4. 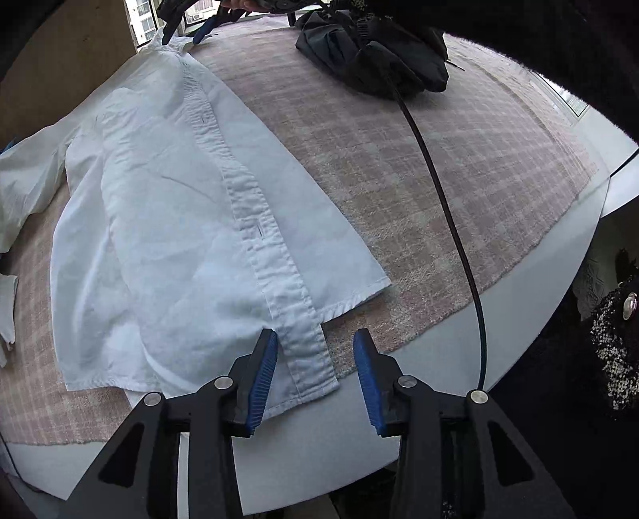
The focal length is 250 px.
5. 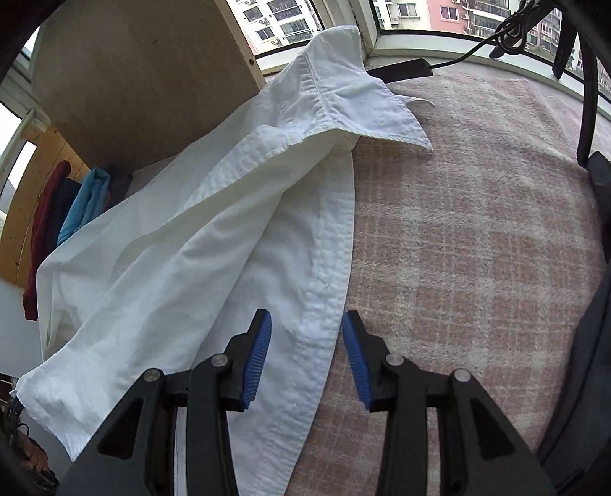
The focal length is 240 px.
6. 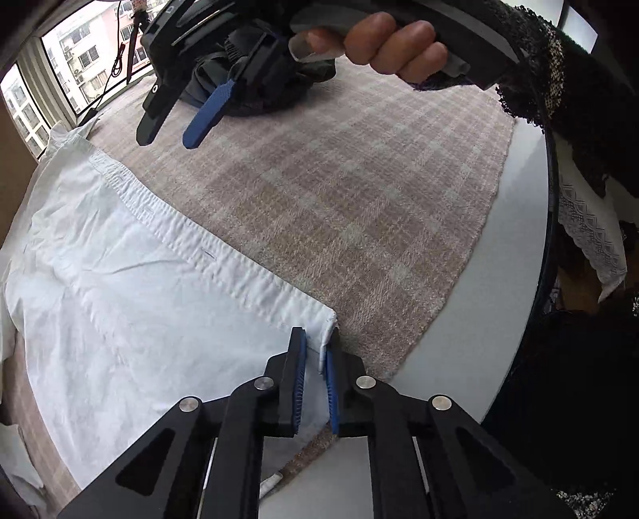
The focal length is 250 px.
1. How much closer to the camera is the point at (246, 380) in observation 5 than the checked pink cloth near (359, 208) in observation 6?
4.0 inches
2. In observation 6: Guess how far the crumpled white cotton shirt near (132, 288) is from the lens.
roughly 5.6 inches
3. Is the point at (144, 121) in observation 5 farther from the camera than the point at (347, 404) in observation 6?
yep
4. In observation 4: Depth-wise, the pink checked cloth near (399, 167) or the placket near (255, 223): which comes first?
the placket
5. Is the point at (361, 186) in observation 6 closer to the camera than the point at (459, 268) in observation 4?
nope
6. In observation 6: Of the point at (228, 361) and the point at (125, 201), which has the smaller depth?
the point at (228, 361)
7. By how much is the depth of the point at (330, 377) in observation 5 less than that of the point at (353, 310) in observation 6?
1.1 inches
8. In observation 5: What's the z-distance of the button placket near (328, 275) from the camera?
roughly 5.6 inches
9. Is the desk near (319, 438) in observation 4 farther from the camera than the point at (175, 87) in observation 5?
nope
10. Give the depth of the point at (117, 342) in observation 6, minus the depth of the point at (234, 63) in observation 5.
-0.9 inches
